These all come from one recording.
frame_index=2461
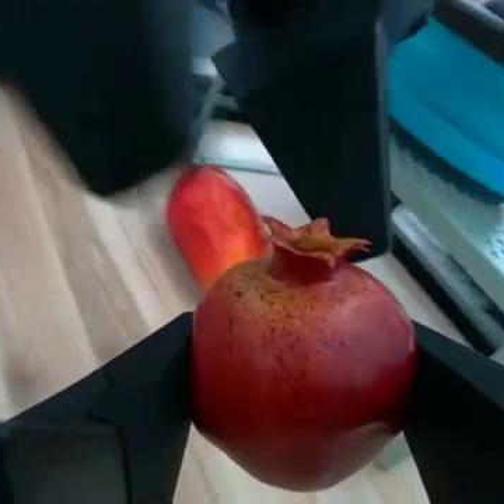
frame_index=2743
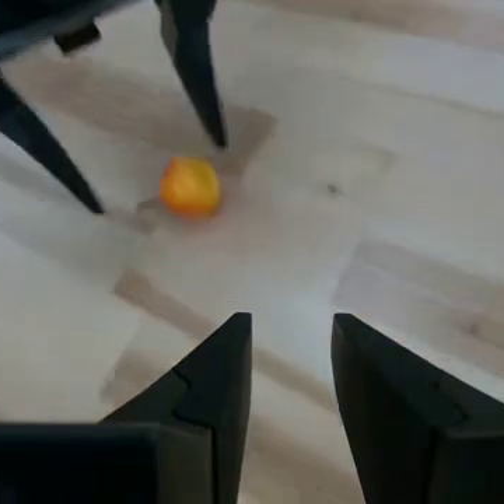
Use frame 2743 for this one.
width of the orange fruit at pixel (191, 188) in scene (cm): 3.0
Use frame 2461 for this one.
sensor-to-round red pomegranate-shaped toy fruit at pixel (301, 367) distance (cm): 7.5
